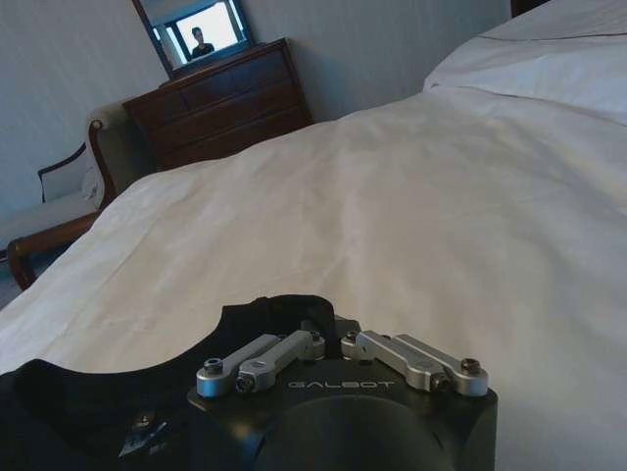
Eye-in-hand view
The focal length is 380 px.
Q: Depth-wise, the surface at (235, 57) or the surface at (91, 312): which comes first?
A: surface at (91, 312)
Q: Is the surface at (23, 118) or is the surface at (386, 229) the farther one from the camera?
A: surface at (23, 118)
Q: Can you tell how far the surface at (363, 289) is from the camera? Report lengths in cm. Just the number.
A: 37.7
